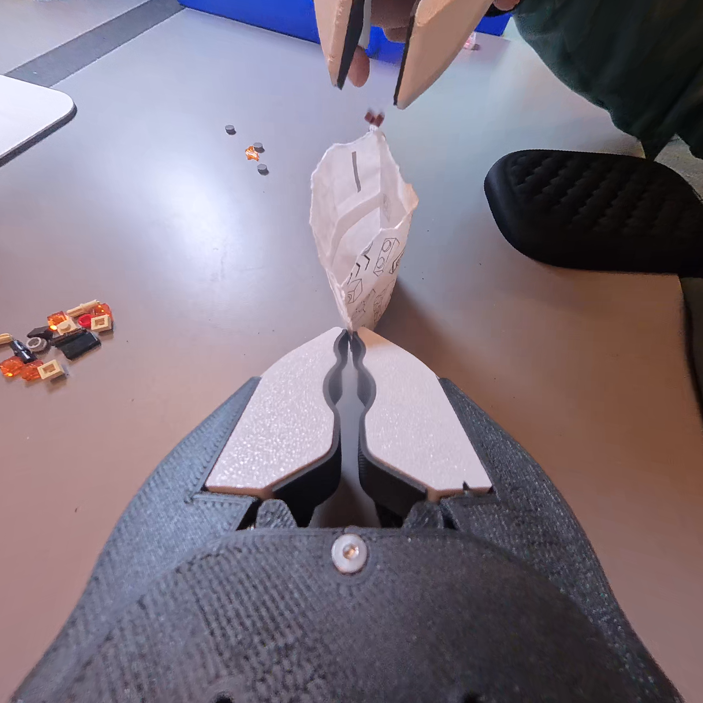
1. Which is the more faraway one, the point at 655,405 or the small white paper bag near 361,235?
As for the point at 655,405 and the small white paper bag near 361,235, the farther away is the point at 655,405.
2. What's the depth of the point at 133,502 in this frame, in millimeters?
In camera coordinates, the point at 133,502 has a depth of 61 mm.
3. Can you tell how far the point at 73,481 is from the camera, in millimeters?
The distance from the camera to the point at 73,481 is 133 mm.
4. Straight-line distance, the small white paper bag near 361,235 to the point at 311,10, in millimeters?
The distance of the small white paper bag near 361,235 from the point at 311,10 is about 414 mm.
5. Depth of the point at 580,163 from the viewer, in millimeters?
The camera sees the point at 580,163 at a depth of 254 mm.
